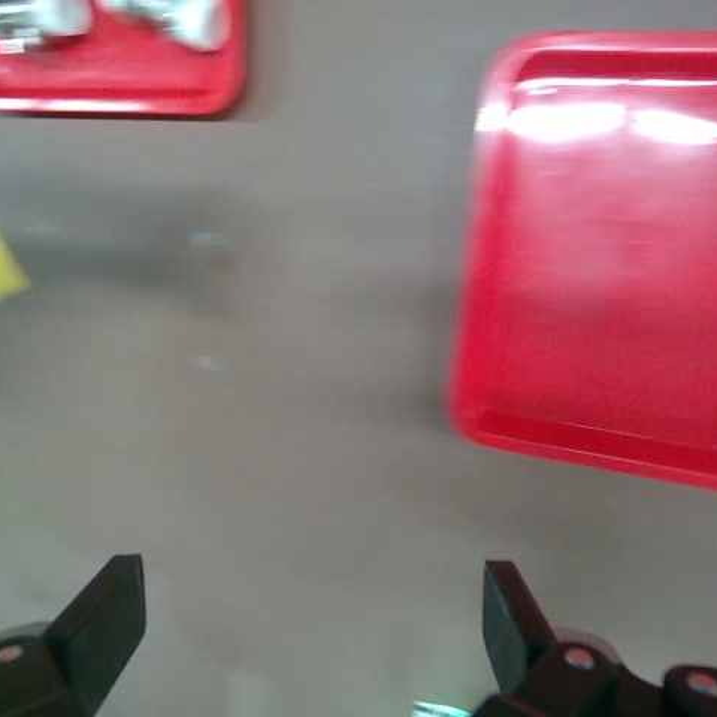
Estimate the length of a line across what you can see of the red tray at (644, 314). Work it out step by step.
Actual span ~ 33.1 cm
Edge pixels: (627, 471), (671, 34)
Span in the image = sqrt((671 - 627)**2 + (471 - 34)**2) = 439 px
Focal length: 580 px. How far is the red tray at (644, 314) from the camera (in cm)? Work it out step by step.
Distance from the camera = focal length * actual span / span in the image = 580 * 33.1 / 439 = 43.7 cm
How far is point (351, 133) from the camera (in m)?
0.510
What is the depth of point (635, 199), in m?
0.455
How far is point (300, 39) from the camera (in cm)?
50.1
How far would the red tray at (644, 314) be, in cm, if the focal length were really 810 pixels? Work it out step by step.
Distance from the camera = focal length * actual span / span in the image = 810 * 33.1 / 439 = 61.1 cm
